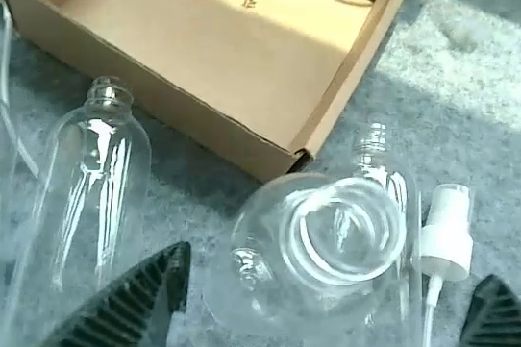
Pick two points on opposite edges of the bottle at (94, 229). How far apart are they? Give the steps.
Actual span: about 4.6 cm
Edge pixels: (32, 213), (139, 241)
Span in the image = sqrt((139 - 32)^2 + (241 - 213)^2) = 111 px
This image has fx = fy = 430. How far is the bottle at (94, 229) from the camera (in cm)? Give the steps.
Distance = focal length * actual span / span in the image = 430 * 4.6 / 111 = 17.8 cm
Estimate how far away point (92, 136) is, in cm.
20.0
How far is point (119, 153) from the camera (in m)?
0.20
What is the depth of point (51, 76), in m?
0.21
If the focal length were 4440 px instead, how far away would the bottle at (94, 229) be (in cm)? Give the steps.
Distance = focal length * actual span / span in the image = 4440 * 4.6 / 111 = 184.0 cm
